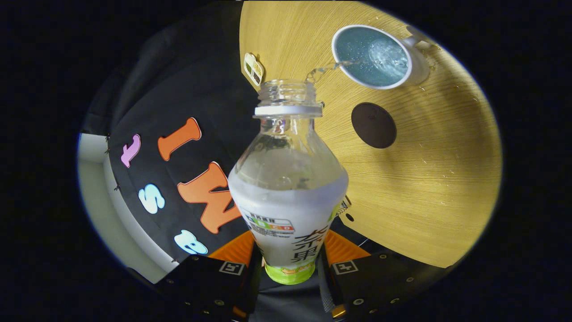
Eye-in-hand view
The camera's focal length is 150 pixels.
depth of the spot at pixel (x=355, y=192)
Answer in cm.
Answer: roughly 39.5 cm
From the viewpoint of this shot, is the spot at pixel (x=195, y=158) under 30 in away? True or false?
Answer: true
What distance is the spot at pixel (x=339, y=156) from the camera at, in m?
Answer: roughly 0.369 m
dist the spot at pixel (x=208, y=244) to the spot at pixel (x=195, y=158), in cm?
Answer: roughly 55.6 cm
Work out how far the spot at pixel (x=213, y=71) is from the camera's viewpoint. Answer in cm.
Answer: roughly 58.0 cm
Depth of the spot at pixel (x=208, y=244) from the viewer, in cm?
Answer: roughly 62.4 cm
